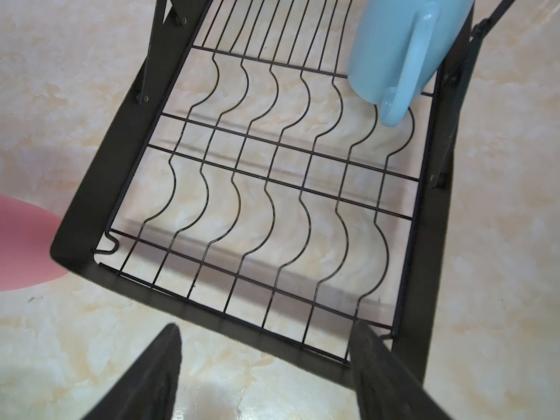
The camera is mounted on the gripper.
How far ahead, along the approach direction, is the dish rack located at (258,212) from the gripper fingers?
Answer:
about 153 mm
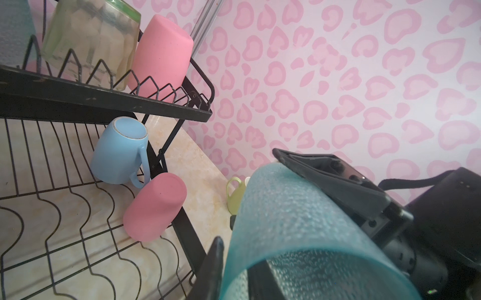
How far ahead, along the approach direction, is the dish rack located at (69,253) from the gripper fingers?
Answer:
about 84 mm
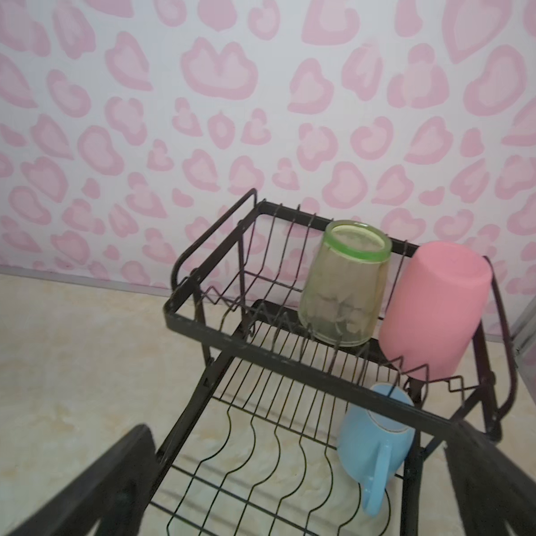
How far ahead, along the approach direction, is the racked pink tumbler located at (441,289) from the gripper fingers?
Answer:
about 141 mm
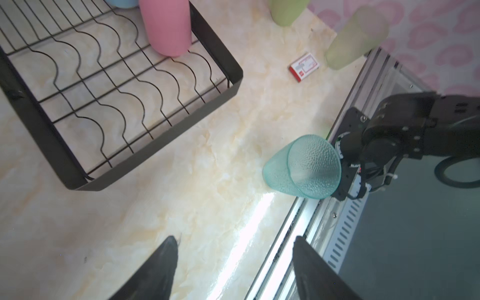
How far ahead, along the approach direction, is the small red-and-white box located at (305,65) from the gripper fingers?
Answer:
about 365 mm
